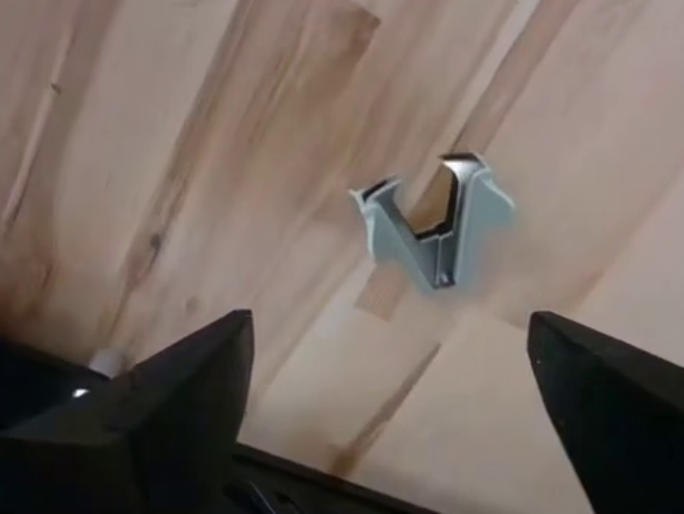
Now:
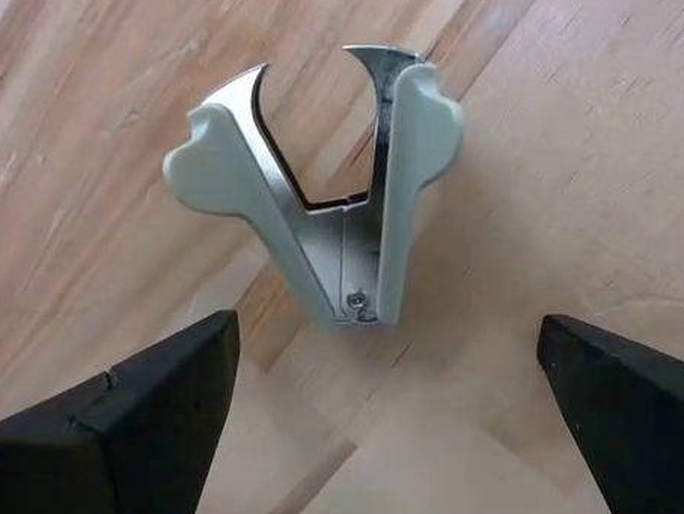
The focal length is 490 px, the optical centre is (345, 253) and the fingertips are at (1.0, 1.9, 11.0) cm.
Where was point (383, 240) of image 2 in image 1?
[460, 251]
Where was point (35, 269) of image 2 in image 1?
[231, 292]
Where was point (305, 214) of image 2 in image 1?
[418, 244]
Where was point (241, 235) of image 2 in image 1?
[361, 251]
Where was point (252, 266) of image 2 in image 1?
[371, 266]
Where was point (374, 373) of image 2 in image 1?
[447, 307]
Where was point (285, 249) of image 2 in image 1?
[409, 264]
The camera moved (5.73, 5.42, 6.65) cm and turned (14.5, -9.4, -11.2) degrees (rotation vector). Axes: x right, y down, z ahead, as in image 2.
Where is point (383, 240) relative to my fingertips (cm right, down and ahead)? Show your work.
Same point in image 1: (460, 251)
Lens distortion: small
With the camera's turn undone = (460, 251) rotated by (-14.5, 9.4, 11.2) degrees = (540, 414)
Disparity in y = 414 - 240 = 174 px
Pixels from centre = 414 - 253 = 161 px
Depth = (focal length · move down - pixels from centre · move ahead) / disparity = (490 · 5.42 - 161 · 6.65) / 174 = (2655.8 - 1070.65) / 174 = 1585.15 / 174 = 9.1 cm
Right of the camera = (x - centre x) · depth / focal length = (383 - 345) · 9.1 / 490 = 0.7 cm
Down from the camera = (y - centre y) · depth / focal length = (240 - 253) · 9.1 / 490 = -0.2 cm
Offset = (right, down, depth) - fingertips = (0.7, -0.2, 9.1) - (1.0, 1.9, 11.0) = (-0.3, -2.1, -1.9) cm
Between the fingers? no
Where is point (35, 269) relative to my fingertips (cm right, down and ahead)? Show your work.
Same point in image 1: (231, 292)
Lens distortion: small
With the camera's turn undone = (231, 292) rotated by (-14.5, 9.4, 11.2) degrees = (292, 403)
Disparity in x = 292 - 35 = 257 px
Pixels from centre = 292 - 345 = -53 px
Depth = (focal length · move right - pixels from centre · move ahead) / disparity = (490 · 5.73 - (-53) · 6.65) / 257 = (2807.7 - (-352.45)) / 257 = 3160.15 / 257 = 12.3 cm
Right of the camera = (x - centre x) · depth / focal length = (35 - 345) · 12.3 / 490 = -7.8 cm
Down from the camera = (y - centre y) · depth / focal length = (269 - 253) · 12.3 / 490 = 0.4 cm
Offset = (right, down, depth) - fingertips = (-7.8, 0.4, 12.3) - (1.0, 1.9, 11.0) = (-8.8, -1.5, 1.3) cm
Between the fingers? no
